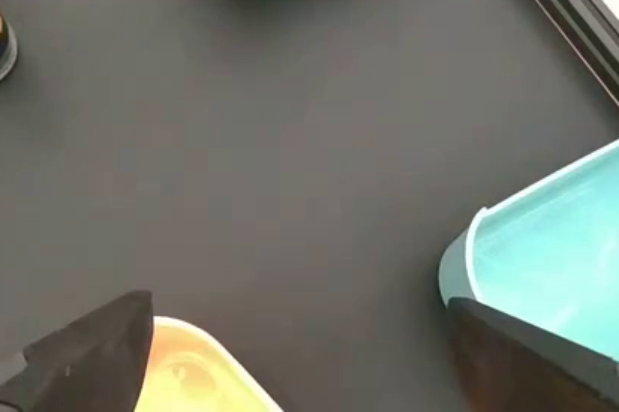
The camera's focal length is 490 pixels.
**Question:** Is the teal bin at pixel (597, 255) right of the gripper or left of it?
**Answer:** right

**Question:** What is the depth value of the teal bin at pixel (597, 255) (millimetres)? Number only.
**Answer:** 305

